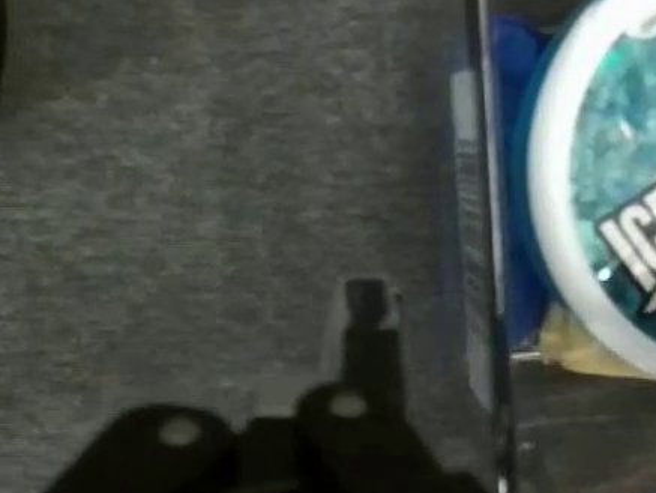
Check whether the distance from the camera to the grey cloth-covered table at (150, 317) exceeds 0.1 m. Answer yes or no.
Yes.
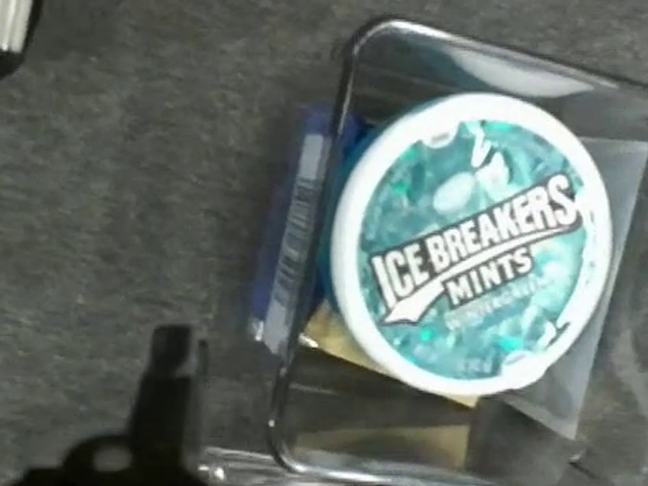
Check whether the distance from the camera to the round teal-and-white mint tin at (472, 245) exceeds 0.5 m. Answer yes or no.
No.
